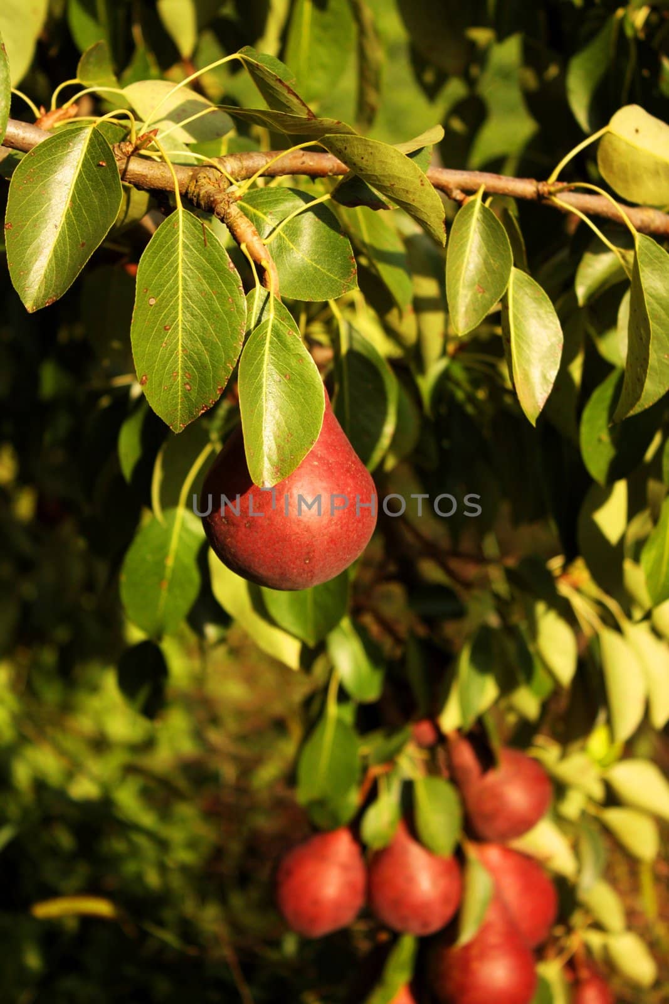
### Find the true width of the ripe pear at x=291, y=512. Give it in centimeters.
6.6 centimeters

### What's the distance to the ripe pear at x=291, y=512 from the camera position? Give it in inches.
20.3 inches

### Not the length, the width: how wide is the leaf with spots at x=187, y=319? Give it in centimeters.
4.1 centimeters

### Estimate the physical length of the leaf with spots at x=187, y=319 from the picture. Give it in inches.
3.1 inches

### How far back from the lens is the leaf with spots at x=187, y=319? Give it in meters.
0.499 meters

